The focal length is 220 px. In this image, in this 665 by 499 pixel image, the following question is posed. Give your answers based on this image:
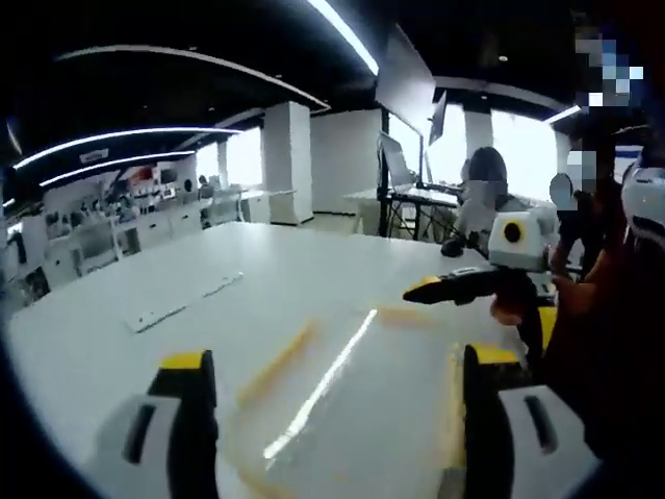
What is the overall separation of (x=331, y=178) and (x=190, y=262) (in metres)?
4.844

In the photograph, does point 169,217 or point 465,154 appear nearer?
point 169,217

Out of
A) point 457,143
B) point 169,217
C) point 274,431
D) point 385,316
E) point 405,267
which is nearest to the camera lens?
point 274,431

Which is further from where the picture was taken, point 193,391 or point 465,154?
point 465,154

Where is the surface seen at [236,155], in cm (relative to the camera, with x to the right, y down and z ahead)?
(-259.5, -253.0, 515.8)

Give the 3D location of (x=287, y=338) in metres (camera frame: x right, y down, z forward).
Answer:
(-0.065, 0.128, 0.297)

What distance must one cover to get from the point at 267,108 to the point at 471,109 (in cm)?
444.0

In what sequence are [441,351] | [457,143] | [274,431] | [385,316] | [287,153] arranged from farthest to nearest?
[287,153] → [457,143] → [385,316] → [441,351] → [274,431]

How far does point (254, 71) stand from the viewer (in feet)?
7.808

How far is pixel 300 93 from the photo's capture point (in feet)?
11.399

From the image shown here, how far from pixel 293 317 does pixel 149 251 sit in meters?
0.763

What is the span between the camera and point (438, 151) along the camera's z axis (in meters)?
3.686

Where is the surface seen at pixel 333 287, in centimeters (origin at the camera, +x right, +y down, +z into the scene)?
(0.2, 7.7, 44.7)

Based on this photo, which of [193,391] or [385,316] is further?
[385,316]

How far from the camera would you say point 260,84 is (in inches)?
120.12

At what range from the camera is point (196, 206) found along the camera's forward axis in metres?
2.364

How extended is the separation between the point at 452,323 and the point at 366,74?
13.976ft

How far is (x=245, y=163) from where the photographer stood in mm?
5123

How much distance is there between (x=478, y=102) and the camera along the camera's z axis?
3.001m

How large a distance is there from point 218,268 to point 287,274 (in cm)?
20.5

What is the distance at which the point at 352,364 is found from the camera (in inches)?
9.84

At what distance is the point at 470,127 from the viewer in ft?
10.791

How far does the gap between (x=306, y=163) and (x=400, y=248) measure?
454.1 centimetres
